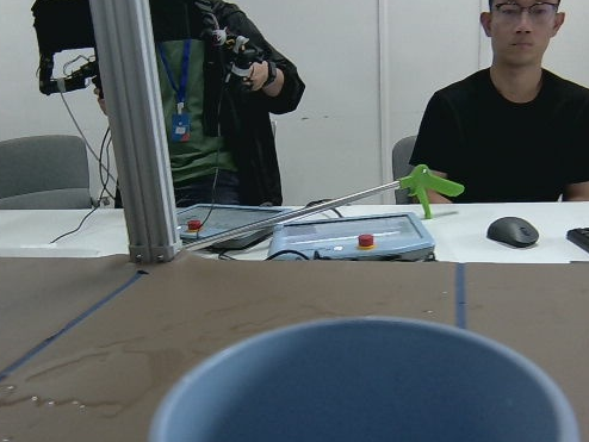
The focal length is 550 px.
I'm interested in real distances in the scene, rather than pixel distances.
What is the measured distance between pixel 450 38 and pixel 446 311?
6.888ft

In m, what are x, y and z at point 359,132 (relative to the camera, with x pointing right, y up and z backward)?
(0.301, 0.408, -2.563)

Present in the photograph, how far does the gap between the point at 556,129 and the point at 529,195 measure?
155 millimetres

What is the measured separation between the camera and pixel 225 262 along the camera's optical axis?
794 mm

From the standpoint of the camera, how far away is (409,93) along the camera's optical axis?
248.2 cm

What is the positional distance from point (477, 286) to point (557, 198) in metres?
0.752

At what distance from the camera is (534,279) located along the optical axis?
24.25 inches

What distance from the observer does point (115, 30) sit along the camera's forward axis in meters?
0.712

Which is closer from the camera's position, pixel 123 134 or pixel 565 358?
pixel 565 358

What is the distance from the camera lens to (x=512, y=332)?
500 mm

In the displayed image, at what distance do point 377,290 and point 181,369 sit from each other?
0.247 meters

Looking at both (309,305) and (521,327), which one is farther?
(309,305)

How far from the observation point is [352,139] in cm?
257.8

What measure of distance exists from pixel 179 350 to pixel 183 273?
23.7 cm

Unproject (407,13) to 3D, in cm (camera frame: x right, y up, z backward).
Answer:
(48.7, 89.5, -240.4)

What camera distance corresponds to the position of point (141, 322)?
62.0 centimetres

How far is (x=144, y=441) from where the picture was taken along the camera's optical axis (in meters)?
0.404

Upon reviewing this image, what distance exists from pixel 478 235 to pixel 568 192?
0.317 m

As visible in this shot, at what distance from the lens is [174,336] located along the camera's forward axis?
0.577 metres

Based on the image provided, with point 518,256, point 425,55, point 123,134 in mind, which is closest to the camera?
point 123,134

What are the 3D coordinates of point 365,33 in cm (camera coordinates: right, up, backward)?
(31.4, 82.5, -245.8)

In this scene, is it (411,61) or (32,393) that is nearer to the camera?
(32,393)

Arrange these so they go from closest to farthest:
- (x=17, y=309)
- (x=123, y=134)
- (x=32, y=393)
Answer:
(x=32, y=393) < (x=17, y=309) < (x=123, y=134)
